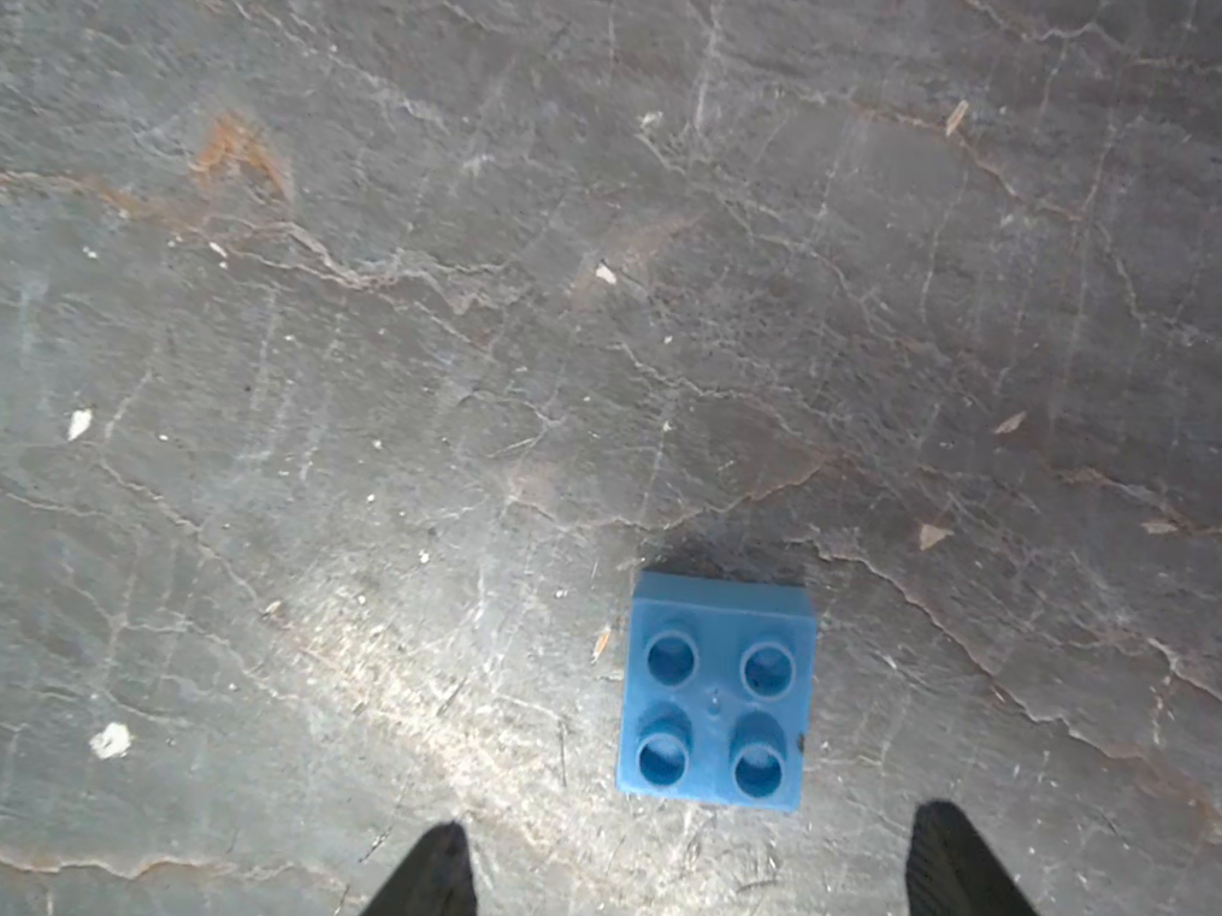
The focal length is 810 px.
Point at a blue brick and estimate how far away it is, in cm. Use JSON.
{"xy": [720, 640], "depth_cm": 13.6}
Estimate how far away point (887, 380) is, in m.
0.152
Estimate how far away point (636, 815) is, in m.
0.159
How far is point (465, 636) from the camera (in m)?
0.158
